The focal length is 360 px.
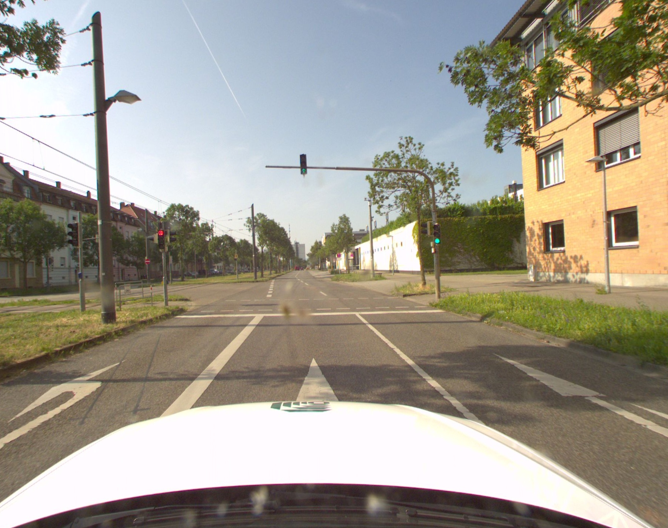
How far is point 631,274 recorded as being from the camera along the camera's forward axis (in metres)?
15.2

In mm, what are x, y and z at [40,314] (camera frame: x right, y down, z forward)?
(-10582, 1781, 11807)

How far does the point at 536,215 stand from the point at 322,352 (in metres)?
18.5

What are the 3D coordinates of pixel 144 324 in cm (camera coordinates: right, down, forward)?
(-518, 163, 924)

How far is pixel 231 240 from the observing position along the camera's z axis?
73.4m

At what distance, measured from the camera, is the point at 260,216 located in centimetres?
4931

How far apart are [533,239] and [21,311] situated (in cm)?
2496

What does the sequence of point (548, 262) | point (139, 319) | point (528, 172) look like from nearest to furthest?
point (139, 319)
point (548, 262)
point (528, 172)

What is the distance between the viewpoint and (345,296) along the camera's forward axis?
61.7 feet

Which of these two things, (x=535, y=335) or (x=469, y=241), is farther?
(x=469, y=241)

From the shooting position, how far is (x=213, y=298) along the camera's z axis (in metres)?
17.9

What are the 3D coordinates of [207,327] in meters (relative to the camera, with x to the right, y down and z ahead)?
(-3.35, 1.65, 9.12)

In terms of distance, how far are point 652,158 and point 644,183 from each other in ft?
3.02

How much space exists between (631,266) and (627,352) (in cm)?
1175

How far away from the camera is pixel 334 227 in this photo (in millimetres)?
50037

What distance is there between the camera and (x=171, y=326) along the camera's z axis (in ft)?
30.2

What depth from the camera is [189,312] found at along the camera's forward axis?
12.4 meters

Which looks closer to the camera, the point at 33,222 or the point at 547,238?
the point at 547,238

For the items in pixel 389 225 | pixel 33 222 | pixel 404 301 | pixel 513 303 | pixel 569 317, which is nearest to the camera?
pixel 569 317

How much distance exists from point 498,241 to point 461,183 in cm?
2536

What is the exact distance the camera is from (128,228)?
73270 mm

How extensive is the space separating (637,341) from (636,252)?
11405 millimetres

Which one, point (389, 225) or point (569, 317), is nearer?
point (569, 317)
